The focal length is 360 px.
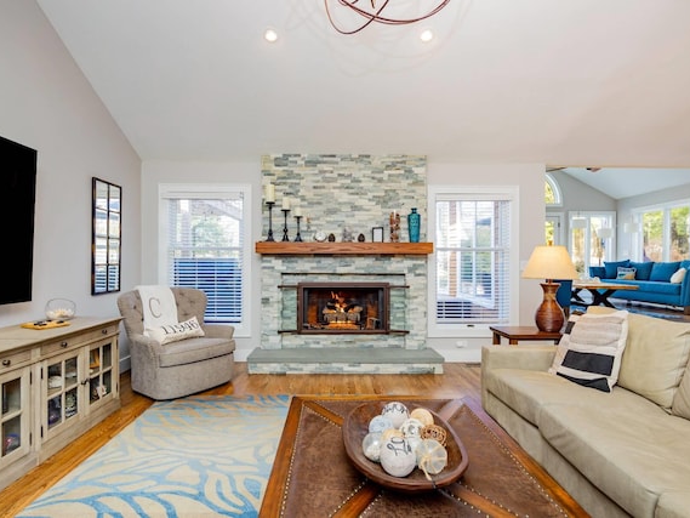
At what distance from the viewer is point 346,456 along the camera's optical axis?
1524 mm

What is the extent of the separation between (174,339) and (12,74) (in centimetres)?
233

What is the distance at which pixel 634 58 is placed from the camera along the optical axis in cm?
332

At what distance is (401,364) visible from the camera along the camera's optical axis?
387 centimetres

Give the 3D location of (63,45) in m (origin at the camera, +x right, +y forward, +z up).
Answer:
(-2.42, 3.00, 1.83)

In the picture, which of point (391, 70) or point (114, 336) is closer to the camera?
point (114, 336)

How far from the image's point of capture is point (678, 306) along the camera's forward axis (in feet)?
23.8

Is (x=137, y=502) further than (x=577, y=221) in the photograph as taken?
No

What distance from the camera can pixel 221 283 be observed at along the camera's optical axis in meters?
4.38

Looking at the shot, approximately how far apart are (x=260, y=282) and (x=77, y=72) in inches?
105

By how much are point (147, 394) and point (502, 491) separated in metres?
2.94

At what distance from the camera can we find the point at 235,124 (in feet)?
12.6

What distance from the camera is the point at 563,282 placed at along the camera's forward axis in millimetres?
5793

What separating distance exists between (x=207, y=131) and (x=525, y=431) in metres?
3.97

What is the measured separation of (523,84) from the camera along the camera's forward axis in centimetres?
350

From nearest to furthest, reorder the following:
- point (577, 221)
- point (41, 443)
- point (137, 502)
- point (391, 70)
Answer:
point (137, 502) → point (41, 443) → point (391, 70) → point (577, 221)

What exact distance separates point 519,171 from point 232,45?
3536 mm

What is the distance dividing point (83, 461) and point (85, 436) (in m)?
0.39

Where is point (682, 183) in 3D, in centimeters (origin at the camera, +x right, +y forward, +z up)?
(778, 849, 174)

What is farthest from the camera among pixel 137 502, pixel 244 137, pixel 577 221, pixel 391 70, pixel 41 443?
pixel 577 221

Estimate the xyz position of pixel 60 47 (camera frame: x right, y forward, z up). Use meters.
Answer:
(-2.41, 2.95, 1.79)

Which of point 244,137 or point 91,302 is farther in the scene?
point 244,137

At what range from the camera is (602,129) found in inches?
160
